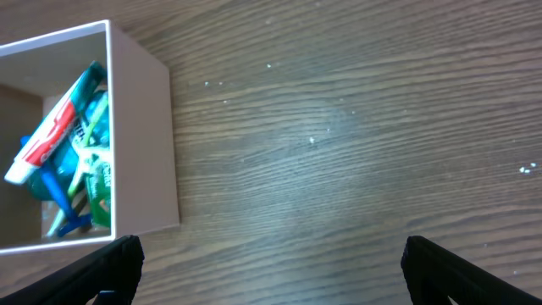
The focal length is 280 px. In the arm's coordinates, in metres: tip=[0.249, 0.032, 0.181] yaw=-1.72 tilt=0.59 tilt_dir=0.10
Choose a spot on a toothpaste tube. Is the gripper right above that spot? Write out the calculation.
Toothpaste tube: pixel (52, 131)
Going straight down, the gripper lands at: (299, 211)
Error right in the image ≈ -0.251 m
Error up in the image ≈ 0.078 m
Image right, in the arm's axes = (cos(yaw), sin(yaw)) = (cos(-1.72), sin(-1.72)) = (-0.149, -0.989)
Image up, in the arm's axes = (-sin(yaw), cos(yaw)) = (0.989, -0.149)
Move = error right · image right + error up · image up = -0.251 · (-0.149, -0.989) + 0.078 · (0.989, -0.149) = (0.115, 0.237) m
Target = tip + move = (0.249, 0.032) + (0.115, 0.237) = (0.364, 0.269) m
Length of the move = √(0.115² + 0.237²) = 0.263 m
Lined up (within 0.02 m)? 0.263 ≥ 0.02, so no
